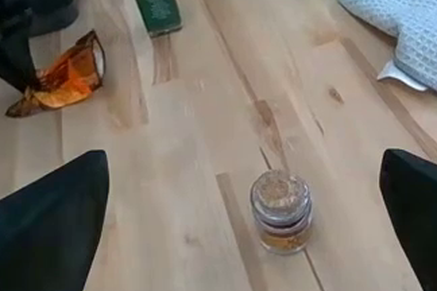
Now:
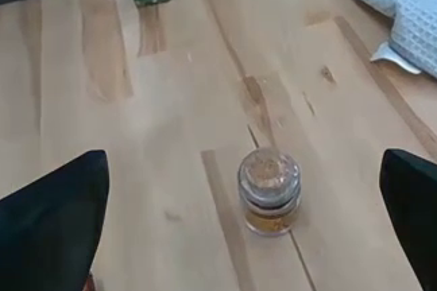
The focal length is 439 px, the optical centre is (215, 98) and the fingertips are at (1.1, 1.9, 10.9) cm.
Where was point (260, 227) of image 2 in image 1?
[275, 246]
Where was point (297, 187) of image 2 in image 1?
[307, 206]
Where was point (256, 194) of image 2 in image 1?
[268, 214]
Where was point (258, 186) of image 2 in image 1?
[269, 206]
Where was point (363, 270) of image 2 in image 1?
[377, 285]
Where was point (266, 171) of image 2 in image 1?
[276, 192]
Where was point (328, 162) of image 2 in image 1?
[339, 181]
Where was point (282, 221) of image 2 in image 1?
[295, 240]
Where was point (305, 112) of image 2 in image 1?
[315, 132]
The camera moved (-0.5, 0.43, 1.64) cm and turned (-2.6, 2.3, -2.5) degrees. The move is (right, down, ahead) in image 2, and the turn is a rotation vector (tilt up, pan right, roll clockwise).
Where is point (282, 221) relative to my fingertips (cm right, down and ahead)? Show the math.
In image 1: (295, 240)
Lens distortion: small, but the parallax is too slight for a reliable depth
Depth by eye ≈ 29.1 cm
Right of the camera = (x - centre x) × depth / focal length = (282 - 215) × 29.1 / 439 = 4.4 cm
Down from the camera = (y - centre y) × depth / focal length = (221 - 98) × 29.1 / 439 = 8.2 cm
Offset = (right, down, depth) - fingertips = (4.4, 8.2, 29.1) - (1.1, 1.9, 10.9) = (3.3, 6.3, 18.2) cm
Between the fingers? no
